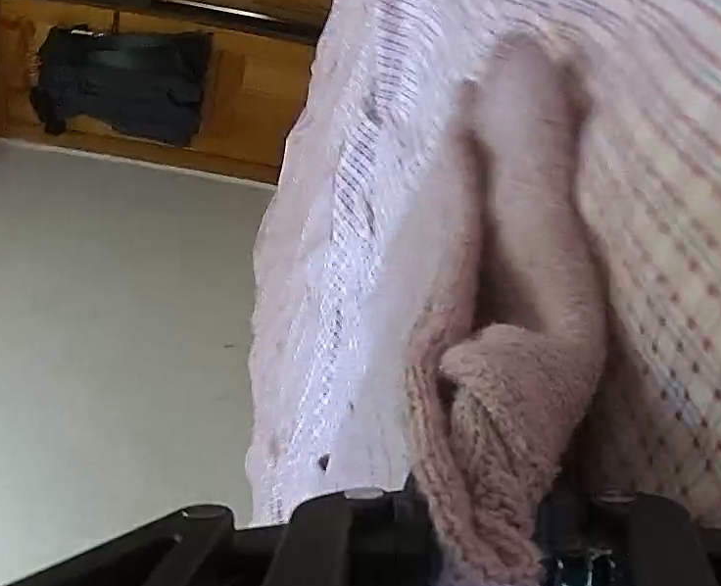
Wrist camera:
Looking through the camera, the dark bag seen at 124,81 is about 3599 mm away.
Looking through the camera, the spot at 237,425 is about 3002 mm away.
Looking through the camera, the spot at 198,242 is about 3848 mm away.
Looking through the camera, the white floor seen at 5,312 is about 3133 mm away.
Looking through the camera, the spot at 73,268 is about 3486 mm away.
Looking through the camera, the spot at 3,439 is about 2621 mm away.
